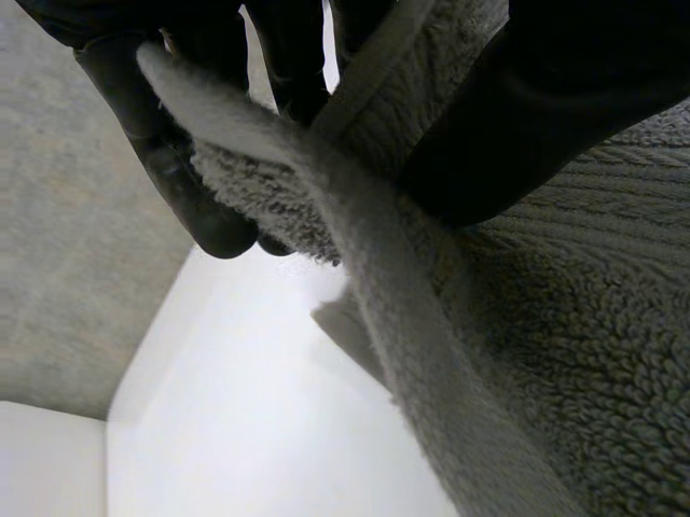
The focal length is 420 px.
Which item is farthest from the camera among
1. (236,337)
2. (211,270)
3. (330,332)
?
(211,270)

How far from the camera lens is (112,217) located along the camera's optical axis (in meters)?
0.508

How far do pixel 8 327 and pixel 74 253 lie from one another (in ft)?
0.362

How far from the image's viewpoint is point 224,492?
0.250m

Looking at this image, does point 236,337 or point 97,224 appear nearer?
point 236,337

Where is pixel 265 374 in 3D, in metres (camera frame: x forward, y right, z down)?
(0.270, -0.051, 0.072)

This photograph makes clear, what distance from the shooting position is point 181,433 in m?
0.333

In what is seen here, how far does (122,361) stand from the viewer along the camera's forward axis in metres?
0.551

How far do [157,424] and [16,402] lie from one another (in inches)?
9.99

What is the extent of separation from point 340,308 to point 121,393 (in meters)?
0.427

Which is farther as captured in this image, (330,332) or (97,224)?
(97,224)

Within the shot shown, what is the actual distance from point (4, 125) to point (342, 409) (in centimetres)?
47.9

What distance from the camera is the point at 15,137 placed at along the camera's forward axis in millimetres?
447

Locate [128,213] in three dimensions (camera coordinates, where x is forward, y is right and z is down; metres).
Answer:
(0.516, -0.266, -0.059)

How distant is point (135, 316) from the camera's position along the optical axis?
546 mm

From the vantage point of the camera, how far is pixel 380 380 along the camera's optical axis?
0.191m

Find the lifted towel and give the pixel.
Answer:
[561, 355]

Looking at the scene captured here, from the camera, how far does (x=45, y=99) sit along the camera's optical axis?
45.2 centimetres
